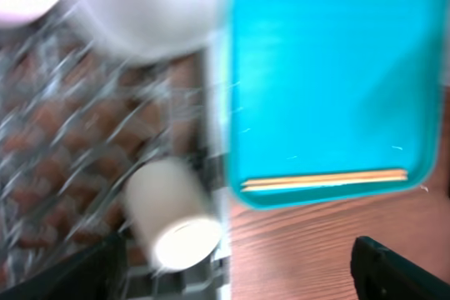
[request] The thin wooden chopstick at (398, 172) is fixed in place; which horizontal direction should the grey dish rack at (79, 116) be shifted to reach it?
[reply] right
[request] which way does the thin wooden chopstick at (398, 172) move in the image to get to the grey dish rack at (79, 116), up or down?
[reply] up
